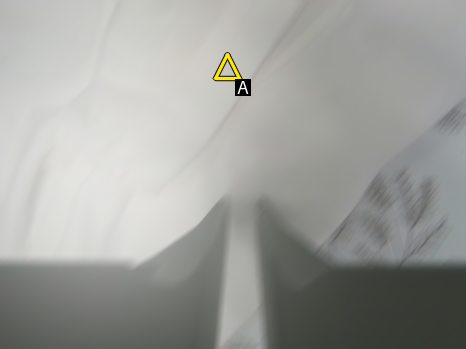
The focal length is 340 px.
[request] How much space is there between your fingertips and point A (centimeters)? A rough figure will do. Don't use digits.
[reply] Six centimetres.
